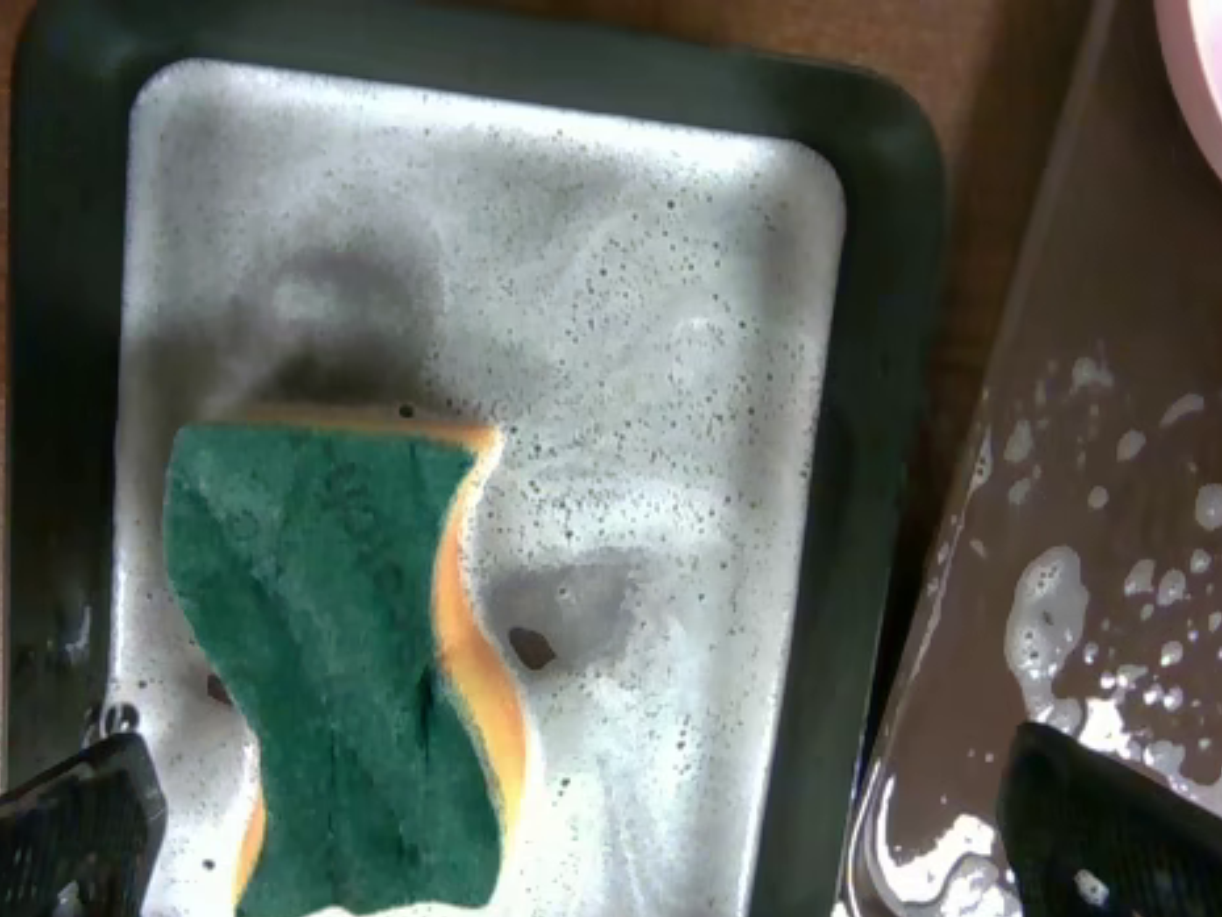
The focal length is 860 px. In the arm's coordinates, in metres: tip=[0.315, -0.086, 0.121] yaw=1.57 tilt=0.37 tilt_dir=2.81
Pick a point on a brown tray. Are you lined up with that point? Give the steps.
Brown tray: pixel (1165, 526)
Where the gripper would land: (521, 549)
Gap right in the image ≈ 0.188 m
Gap up in the image ≈ 0.003 m
Image right, in the arm's axes = (cos(yaw), sin(yaw)) = (cos(1.57), sin(1.57)) = (0.001, 1.000)
Image up, in the arm's axes = (-sin(yaw), cos(yaw)) = (-1.000, 0.001)
Move = gap right * image right + gap up * image up = 0.188 * (0.001, 1.000) + 0.003 * (-1.000, 0.001) = (-0.003, 0.188) m
Goal = tip + move = (0.315, -0.086) + (-0.003, 0.188) = (0.312, 0.102) m
Length of the move = sqrt((-0.003)^2 + 0.188^2) = 0.188 m
Lined up (within 0.02 m)? 0.188 >= 0.02, so no
